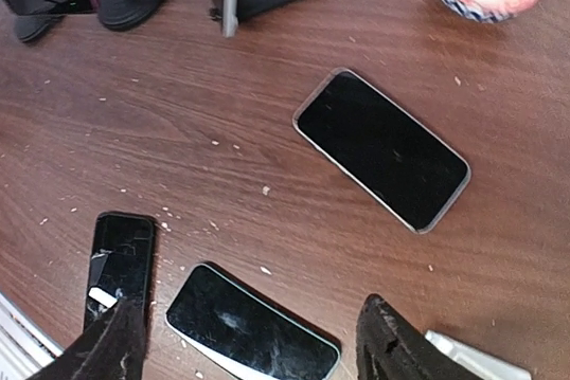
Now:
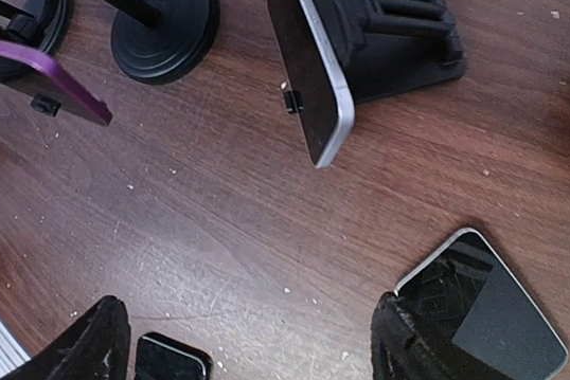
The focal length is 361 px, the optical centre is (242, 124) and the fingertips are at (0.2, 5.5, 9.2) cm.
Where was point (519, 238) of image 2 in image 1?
[390, 79]
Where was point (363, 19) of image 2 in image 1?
out of view
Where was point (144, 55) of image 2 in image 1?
[119, 10]
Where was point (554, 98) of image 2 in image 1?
out of view
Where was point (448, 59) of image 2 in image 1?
out of view
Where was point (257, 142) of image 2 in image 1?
[193, 49]
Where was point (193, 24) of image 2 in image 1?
out of view
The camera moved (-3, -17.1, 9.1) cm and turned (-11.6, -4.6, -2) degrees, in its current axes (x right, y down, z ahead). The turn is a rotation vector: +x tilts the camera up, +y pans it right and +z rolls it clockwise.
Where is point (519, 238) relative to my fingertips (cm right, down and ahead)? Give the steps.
Match in image 1: (390, 79)
Lens distortion: too large to triangulate
Depth ≈ 18.4 cm
Right of the camera ≈ 18.7 cm
Down from the camera ≈ 7.7 cm
Offset = (right, down, depth) − fingertips = (18.7, 7.7, 18.4) − (0.2, 5.5, 9.2) = (18.5, 2.2, 9.2) cm
Between the fingers? no
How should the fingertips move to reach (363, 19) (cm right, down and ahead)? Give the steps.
Match in image 1: out of view, so can't triangulate
Depth ≈ 17.3 cm
Right of the camera ≈ 6.2 cm
Down from the camera ≈ -5.4 cm
Offset = (right, down, depth) − fingertips = (6.2, -5.4, 17.3) − (0.2, 5.5, 9.2) = (6.0, -10.9, 8.1) cm
Between the fingers? no
